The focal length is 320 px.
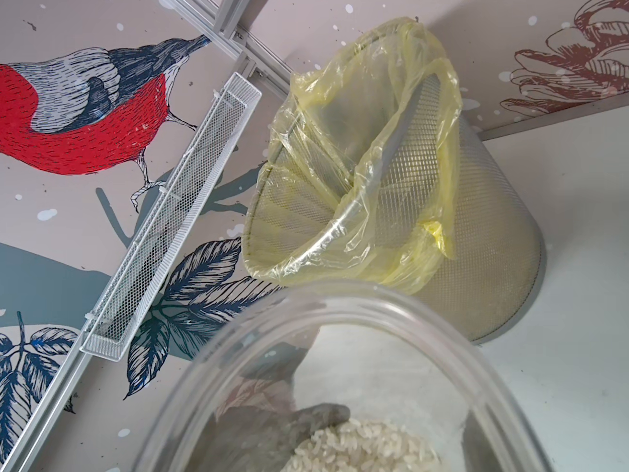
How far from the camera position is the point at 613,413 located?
0.858 ft

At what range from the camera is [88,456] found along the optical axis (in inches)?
21.83

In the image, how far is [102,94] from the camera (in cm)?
56.0

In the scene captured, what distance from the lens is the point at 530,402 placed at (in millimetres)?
315

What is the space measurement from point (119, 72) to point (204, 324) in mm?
432

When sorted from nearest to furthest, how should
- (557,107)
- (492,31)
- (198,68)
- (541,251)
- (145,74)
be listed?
(541,251)
(492,31)
(557,107)
(145,74)
(198,68)

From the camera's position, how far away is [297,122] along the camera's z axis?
428 mm

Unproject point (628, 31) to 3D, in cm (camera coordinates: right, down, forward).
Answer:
(36.0, -21.8, 34.3)

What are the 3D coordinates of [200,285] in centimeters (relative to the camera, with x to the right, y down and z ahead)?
(-21.4, 8.8, 63.3)

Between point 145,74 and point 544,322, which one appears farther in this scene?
point 145,74

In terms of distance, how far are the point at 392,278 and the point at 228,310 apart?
47.6 centimetres

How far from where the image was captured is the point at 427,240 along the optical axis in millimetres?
244

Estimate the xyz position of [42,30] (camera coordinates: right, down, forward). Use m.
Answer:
(-0.404, -0.286, 0.524)

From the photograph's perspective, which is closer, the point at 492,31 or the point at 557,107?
the point at 492,31

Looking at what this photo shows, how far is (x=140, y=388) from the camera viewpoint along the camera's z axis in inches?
23.14

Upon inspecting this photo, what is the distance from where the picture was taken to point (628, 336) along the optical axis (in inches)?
10.83

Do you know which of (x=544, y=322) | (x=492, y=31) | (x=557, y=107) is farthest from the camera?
(x=557, y=107)

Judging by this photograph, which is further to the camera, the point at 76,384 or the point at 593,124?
the point at 76,384

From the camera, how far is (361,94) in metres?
0.379

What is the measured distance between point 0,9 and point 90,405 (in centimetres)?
56.6

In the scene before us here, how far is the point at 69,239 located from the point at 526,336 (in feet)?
2.170

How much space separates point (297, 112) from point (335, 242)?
10.05 inches

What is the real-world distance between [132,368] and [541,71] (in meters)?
0.779
